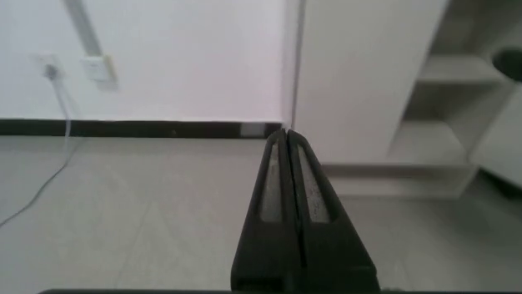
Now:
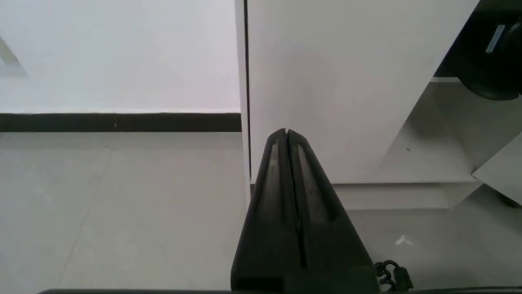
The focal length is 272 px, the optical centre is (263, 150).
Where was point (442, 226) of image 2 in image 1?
[446, 207]
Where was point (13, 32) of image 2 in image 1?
[121, 58]
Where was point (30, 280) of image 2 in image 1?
[118, 238]
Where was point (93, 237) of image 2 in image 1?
[164, 210]
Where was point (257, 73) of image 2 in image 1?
[307, 69]
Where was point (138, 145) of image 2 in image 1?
[193, 147]
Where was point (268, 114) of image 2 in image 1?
[311, 99]
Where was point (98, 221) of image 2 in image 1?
[167, 199]
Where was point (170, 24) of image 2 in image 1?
[232, 52]
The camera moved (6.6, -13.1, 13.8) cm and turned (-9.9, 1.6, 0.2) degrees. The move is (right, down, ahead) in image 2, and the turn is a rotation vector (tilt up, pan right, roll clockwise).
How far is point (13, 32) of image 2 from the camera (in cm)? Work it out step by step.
Same point in image 1: (121, 58)
Lens distortion: small
Without the rotation = (121, 58) rotated by (9.9, -1.6, -0.2) degrees = (99, 0)
Parallax in x = 99 - 13 = 86 px
Pixels from centre = 99 - 263 = -164 px
Depth = (focal length * move right - pixels from centre * move ahead) / parallax = (272 * 6.6 - (-164) * 13.8) / 86 = (1795.2 - (-2263.2)) / 86 = 4058.4 / 86 = 47.2 cm
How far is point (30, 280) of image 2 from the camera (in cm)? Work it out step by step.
Same point in image 1: (118, 238)
Lens distortion: small
Without the rotation = (118, 238) rotated by (9.9, -1.6, -0.2) degrees = (114, 190)
Parallax in y = 190 - 280 = -90 px
Pixels from centre = 190 - 150 = 40 px
Depth = (focal length * move down - pixels from centre * move ahead) / parallax = (272 * (-13.1) - 40 * 13.8) / (-90) = (-3563.2 - 552) / (-90) = -4115.2 / (-90) = 45.7 cm
